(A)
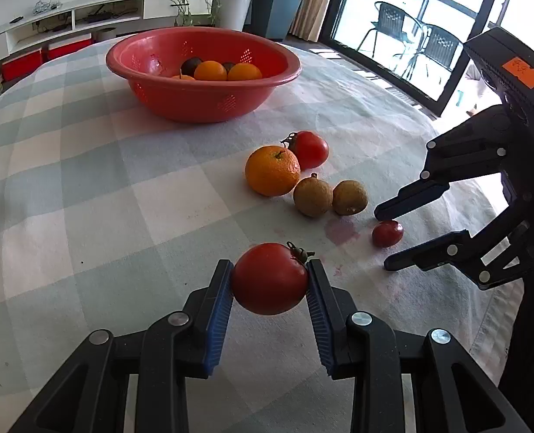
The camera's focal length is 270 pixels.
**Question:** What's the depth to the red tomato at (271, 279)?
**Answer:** 11.0cm

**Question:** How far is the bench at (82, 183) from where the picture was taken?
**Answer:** 16.8cm

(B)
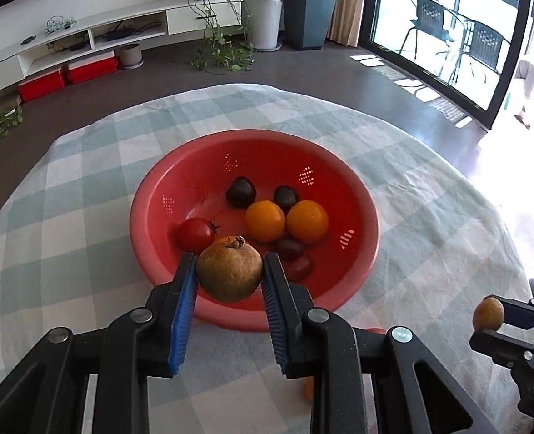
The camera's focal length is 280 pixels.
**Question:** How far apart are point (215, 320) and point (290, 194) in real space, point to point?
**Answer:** 15.3cm

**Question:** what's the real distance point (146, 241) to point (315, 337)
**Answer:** 15.1cm

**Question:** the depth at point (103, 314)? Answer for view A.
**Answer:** 12.0cm

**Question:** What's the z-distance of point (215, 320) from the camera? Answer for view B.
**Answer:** 16.0cm

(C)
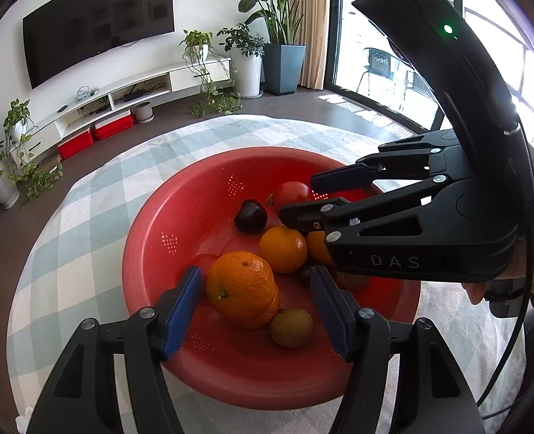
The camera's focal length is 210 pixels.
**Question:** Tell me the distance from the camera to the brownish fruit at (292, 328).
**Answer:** 12.3cm

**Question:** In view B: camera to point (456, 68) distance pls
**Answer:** 175.1cm

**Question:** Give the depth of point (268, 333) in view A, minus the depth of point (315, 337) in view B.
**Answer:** 5.7cm

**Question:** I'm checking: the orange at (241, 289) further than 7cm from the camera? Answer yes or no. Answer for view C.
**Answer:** Yes

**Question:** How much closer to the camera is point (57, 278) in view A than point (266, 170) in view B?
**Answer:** 16.9cm

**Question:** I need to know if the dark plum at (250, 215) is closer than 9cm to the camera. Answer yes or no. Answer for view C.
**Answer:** No

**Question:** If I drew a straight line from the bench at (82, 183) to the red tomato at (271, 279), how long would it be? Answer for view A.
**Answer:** 16.1cm

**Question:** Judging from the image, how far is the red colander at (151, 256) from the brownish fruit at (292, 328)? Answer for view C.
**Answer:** 10.3cm

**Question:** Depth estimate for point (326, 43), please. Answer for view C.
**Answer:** 176.1cm

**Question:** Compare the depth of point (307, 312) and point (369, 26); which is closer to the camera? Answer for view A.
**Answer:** Point (307, 312)

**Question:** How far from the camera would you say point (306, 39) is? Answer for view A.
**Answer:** 223.6cm

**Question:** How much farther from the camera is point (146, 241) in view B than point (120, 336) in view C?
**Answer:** 13.0cm

